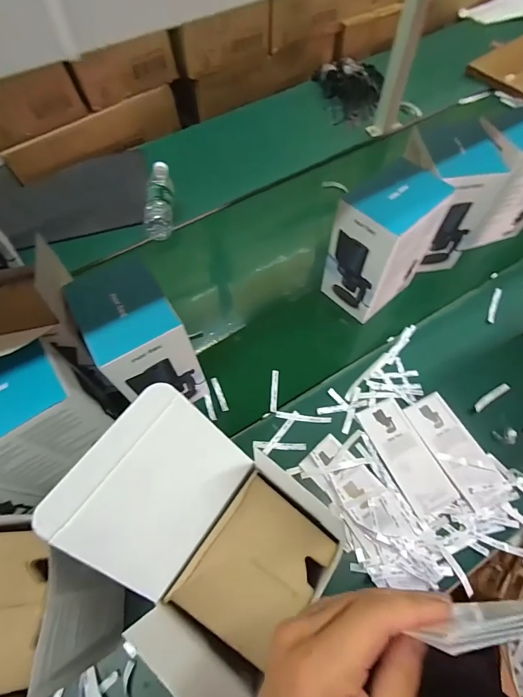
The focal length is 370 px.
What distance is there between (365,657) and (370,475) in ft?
1.432

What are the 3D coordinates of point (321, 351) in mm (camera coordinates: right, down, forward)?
(113, 7, 693)

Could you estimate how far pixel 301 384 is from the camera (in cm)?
66.9

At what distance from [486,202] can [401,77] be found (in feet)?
1.579

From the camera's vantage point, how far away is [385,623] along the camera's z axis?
180 millimetres

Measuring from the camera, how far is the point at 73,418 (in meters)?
0.461

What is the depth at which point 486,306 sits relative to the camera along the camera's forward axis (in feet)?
2.422

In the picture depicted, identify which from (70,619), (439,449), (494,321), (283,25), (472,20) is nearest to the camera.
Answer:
(70,619)

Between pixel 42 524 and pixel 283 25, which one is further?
pixel 283 25

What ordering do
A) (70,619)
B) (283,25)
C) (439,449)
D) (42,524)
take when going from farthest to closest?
(283,25) → (439,449) → (70,619) → (42,524)

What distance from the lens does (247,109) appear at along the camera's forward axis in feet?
3.755

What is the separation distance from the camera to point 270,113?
117.3cm

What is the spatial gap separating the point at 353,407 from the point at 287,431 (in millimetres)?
122

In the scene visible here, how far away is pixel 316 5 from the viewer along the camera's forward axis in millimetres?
1074

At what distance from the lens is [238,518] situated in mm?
358

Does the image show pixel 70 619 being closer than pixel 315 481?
Yes

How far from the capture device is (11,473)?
0.461 m

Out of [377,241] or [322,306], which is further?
[322,306]

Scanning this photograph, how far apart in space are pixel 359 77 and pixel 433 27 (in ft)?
2.422

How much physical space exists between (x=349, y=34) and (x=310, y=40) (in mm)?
275

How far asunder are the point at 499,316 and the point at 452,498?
376 millimetres

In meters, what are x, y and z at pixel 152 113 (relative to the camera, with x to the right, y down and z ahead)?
(-0.317, -0.681, 1.067)

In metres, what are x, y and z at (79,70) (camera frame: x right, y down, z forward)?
(-0.436, -0.667, 0.883)
